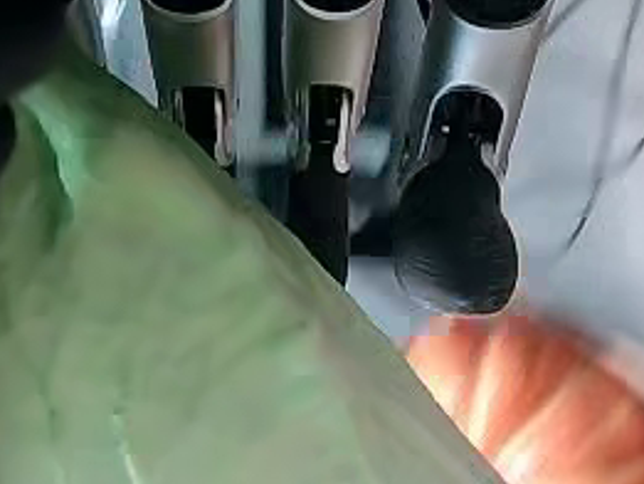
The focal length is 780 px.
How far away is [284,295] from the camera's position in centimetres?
10.4

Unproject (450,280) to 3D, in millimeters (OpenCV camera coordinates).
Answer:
(20, 6, 126)

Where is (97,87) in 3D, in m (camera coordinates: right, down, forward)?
(-0.027, -0.018, 0.099)

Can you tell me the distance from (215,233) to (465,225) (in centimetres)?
4.6

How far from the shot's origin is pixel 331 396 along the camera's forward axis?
4.19 inches

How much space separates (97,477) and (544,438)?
0.543 meters

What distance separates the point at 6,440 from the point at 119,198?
1.26 inches

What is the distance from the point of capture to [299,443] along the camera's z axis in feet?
0.340

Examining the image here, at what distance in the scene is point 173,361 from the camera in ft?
0.314

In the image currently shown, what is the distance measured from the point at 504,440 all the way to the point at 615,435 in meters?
0.078

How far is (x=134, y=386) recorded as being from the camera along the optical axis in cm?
9.3

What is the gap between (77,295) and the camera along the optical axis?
0.092 m

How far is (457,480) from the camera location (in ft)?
0.405

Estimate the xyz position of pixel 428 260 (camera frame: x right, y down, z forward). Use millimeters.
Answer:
(17, 3, 128)

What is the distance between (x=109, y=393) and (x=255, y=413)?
0.019 metres

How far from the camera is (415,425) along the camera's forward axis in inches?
4.74

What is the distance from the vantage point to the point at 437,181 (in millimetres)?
131
